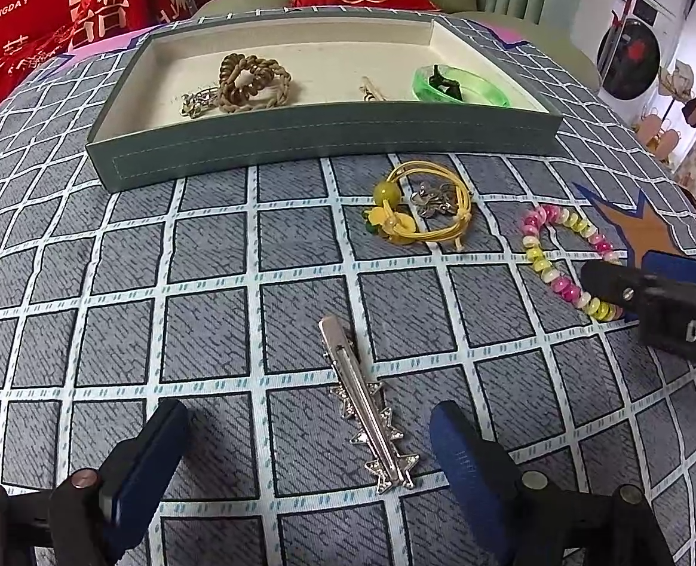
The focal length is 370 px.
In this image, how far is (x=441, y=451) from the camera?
0.101 m

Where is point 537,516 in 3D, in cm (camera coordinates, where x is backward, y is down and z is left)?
(-5.9, 4.8, -4.2)

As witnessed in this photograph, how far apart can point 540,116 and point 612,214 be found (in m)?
0.082

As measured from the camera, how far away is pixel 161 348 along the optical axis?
0.408 feet

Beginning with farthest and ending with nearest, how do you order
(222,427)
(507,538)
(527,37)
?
(527,37)
(222,427)
(507,538)

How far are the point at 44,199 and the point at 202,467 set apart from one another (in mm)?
192

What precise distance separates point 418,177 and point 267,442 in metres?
0.150

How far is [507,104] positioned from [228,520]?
0.300 meters

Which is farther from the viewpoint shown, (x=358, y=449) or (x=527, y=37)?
(x=527, y=37)

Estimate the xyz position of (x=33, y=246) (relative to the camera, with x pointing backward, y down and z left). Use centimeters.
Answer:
(-14.4, -2.3, 16.7)

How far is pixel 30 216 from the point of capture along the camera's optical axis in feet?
0.516

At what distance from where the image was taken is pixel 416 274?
0.153 m

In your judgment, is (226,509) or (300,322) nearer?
(226,509)

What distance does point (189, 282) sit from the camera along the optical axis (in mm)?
141

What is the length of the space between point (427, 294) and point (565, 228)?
106 millimetres

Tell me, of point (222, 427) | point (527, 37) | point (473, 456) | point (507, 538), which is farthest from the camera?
point (527, 37)

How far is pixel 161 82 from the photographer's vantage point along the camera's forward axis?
0.814 feet

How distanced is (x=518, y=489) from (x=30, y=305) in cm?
20.2

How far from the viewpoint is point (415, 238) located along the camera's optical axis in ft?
0.515

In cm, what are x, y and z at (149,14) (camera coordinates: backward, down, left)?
(-58.9, -63.6, 43.0)

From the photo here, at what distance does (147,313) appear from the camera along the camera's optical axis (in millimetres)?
131

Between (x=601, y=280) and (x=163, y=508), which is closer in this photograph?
(x=163, y=508)

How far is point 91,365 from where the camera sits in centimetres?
11.6
